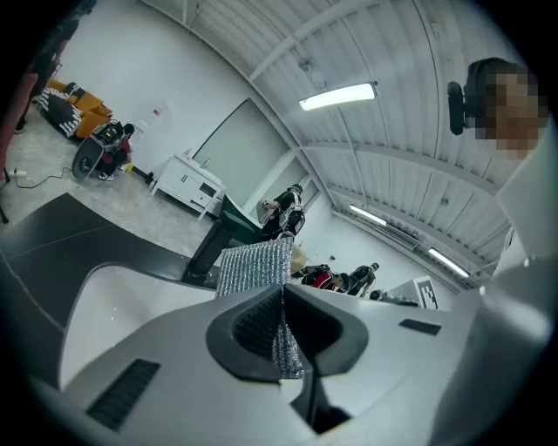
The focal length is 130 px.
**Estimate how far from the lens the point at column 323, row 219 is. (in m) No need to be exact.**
About 4.7 m.

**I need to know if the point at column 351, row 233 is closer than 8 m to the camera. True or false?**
True.

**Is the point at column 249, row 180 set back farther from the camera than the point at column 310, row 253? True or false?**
False.

